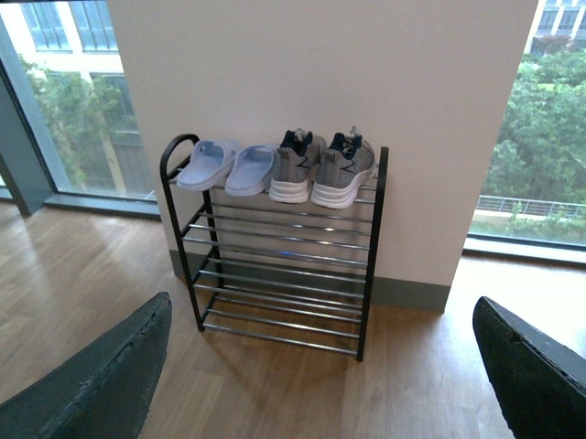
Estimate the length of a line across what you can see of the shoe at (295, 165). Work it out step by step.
Physical size ≈ 15.2 cm
Opposite edges: (283, 201), (308, 131)
Size in the image = √((308 − 283)² + (201 − 131)²) = 74 px
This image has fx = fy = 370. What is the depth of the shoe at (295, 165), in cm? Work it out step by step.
Distance from the camera = focal length × physical size ÷ size in the image = 370 × 15.2 ÷ 74 = 76.0 cm
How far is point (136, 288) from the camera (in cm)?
133.1
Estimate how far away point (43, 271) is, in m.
1.411
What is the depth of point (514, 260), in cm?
131.2
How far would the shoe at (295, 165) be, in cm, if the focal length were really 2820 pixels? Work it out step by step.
Distance from the camera = focal length × physical size ÷ size in the image = 2820 × 15.2 ÷ 74 = 579.2 cm
